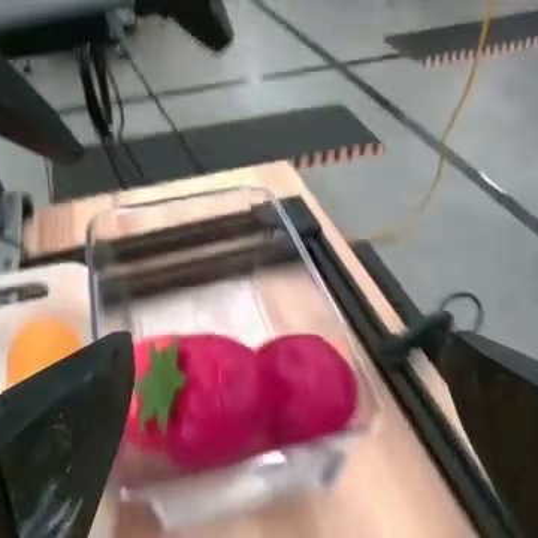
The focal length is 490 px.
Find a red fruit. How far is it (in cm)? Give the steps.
Location: (307, 374)
Edge pixels: (299, 335), (319, 437)
Size in the image = √((319 - 299)² + (437 - 335)²) = 104 px
Actual size ≈ 5.7 cm
Depth = focal length × actual size / size in the image = 490 × 5.7 / 104 = 26.9 cm
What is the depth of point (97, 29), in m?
0.718
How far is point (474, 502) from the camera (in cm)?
31.4
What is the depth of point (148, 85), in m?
2.576
